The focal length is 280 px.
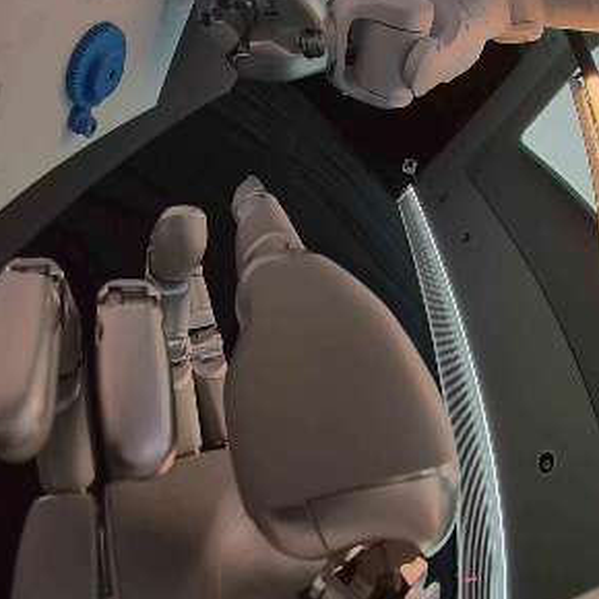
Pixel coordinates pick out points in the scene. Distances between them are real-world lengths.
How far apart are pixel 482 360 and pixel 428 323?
1.541 feet

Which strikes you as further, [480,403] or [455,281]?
[455,281]

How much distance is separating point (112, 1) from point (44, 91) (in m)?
0.07

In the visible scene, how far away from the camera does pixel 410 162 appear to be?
285.5 centimetres

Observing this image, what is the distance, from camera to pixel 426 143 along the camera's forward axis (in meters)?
2.78

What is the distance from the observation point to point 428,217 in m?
2.48

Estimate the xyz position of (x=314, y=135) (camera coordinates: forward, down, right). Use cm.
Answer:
(206.3, -103.0, 15.0)

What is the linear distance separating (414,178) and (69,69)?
3314 millimetres

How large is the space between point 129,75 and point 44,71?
0.12 m

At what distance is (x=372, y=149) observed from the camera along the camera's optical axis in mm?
2786

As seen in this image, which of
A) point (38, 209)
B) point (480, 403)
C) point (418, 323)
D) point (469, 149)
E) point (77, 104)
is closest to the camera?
point (77, 104)

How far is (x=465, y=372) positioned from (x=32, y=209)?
72.25 inches

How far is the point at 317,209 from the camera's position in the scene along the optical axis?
1.41m

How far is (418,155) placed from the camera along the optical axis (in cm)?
283.6

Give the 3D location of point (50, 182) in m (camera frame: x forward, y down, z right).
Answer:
(0.187, -0.091, -0.236)

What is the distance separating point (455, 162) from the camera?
2.53 m

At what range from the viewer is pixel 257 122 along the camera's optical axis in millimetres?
1403

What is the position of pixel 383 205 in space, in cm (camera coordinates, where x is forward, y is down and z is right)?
(247.5, -67.6, 78.1)

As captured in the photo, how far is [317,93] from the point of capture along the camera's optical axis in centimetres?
252.2

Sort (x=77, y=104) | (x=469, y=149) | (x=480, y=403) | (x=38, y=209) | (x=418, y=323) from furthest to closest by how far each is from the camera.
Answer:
(x=469, y=149), (x=418, y=323), (x=480, y=403), (x=38, y=209), (x=77, y=104)

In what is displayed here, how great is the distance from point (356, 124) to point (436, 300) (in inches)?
65.49

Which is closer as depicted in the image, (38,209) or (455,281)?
(38,209)

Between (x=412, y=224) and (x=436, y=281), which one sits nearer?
(x=436, y=281)
